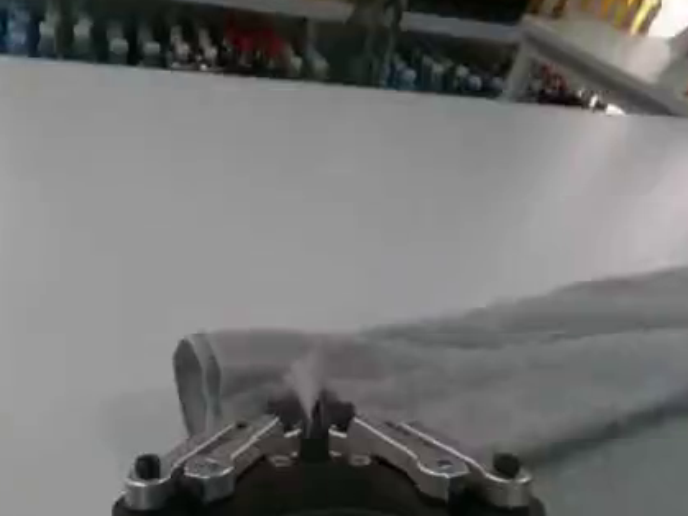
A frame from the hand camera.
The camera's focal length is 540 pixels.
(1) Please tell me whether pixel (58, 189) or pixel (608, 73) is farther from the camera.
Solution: pixel (608, 73)
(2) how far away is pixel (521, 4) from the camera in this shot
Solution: 154.9 cm
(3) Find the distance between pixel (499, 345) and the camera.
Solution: 32.8 cm
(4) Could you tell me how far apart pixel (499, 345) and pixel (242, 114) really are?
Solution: 33.3 cm
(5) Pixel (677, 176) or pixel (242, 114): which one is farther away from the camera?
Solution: pixel (677, 176)
